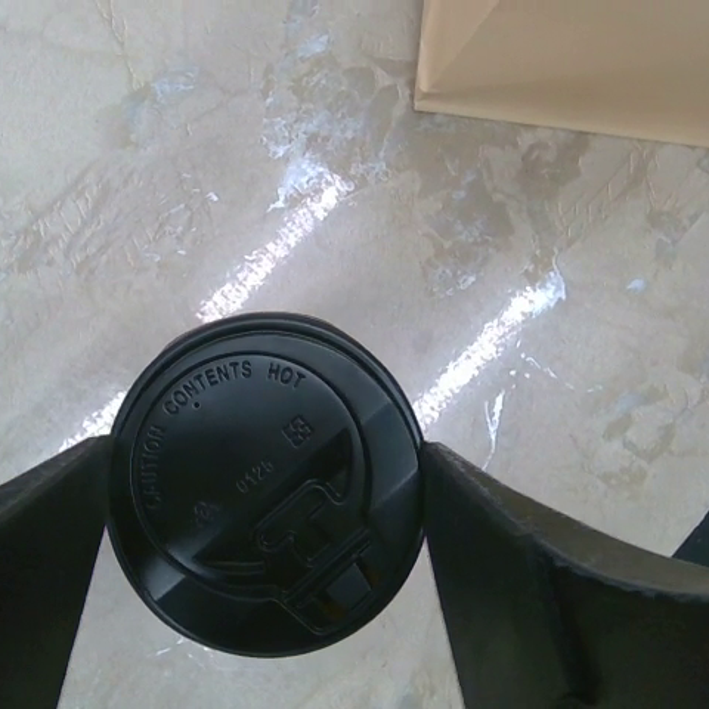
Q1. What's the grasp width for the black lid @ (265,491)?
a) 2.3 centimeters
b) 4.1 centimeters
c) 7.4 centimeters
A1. c) 7.4 centimeters

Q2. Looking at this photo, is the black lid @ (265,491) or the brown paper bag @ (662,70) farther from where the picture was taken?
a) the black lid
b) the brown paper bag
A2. b) the brown paper bag

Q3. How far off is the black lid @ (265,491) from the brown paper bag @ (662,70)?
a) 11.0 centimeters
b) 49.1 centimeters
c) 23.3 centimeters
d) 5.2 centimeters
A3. c) 23.3 centimeters

